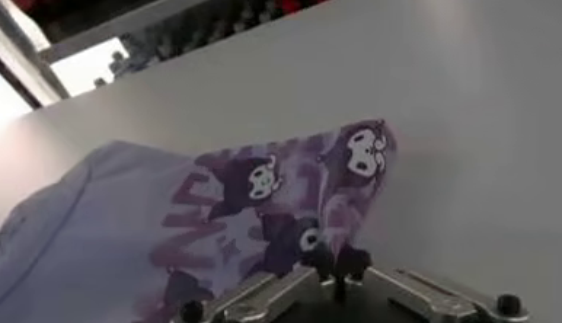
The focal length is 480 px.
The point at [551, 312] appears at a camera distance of 161mm.
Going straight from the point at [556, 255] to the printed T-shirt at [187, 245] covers 180mm.
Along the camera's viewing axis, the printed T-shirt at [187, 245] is 266mm out.
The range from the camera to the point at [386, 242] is 220mm.
